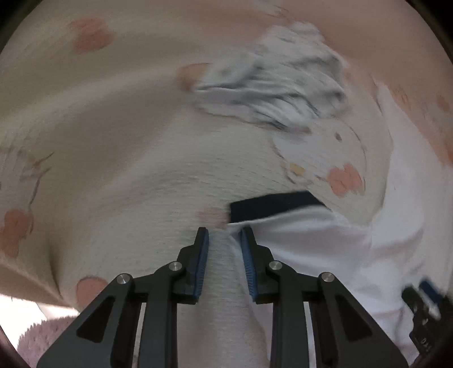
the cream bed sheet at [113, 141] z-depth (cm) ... 14.7
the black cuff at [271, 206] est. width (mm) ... 17
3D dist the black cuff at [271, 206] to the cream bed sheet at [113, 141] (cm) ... 16.3
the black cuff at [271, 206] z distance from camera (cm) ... 13.1
